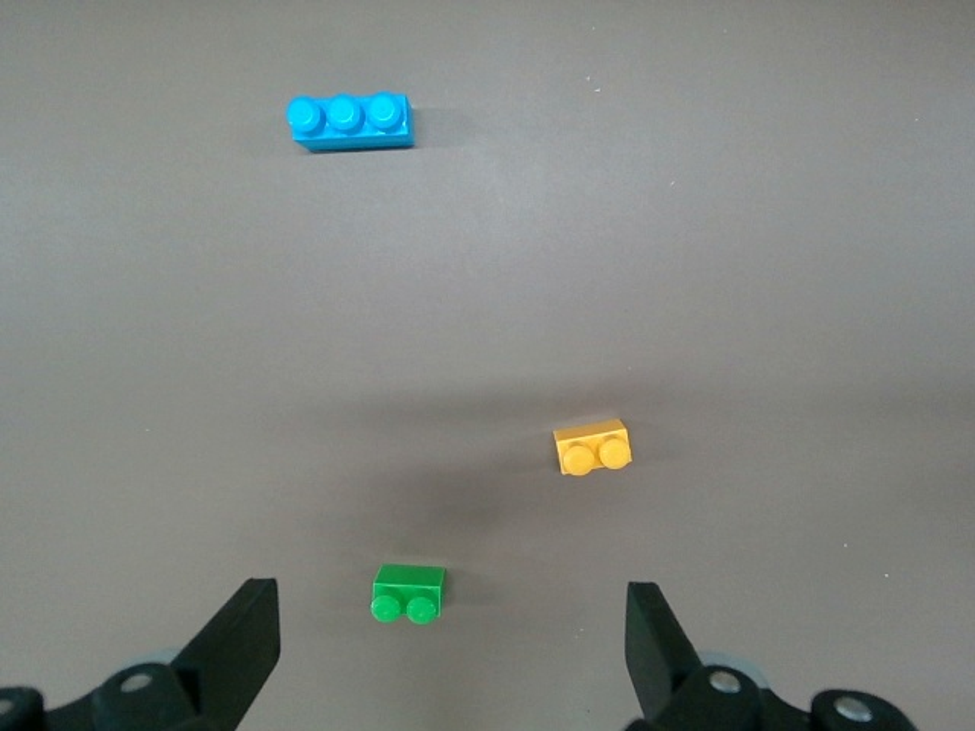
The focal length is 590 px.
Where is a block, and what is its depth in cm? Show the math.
Pixel: (332, 122)
Opposite edges: (290, 124), (412, 118)
Size in the image = √((412 - 290)² + (124 - 118)²) = 122 px
True size ≈ 9.7 cm
Depth = focal length × true size / size in the image = 590 × 9.7 / 122 = 46.9 cm
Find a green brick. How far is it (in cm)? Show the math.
Pixel: (404, 590)
Opposite edges: (374, 592), (442, 596)
Size in the image = √((442 - 374)² + (596 - 592)²) = 68 px
True size ≈ 6.3 cm
Depth = focal length × true size / size in the image = 590 × 6.3 / 68 = 54.7 cm
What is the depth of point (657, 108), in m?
0.503
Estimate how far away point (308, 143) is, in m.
0.490
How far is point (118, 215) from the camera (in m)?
0.522
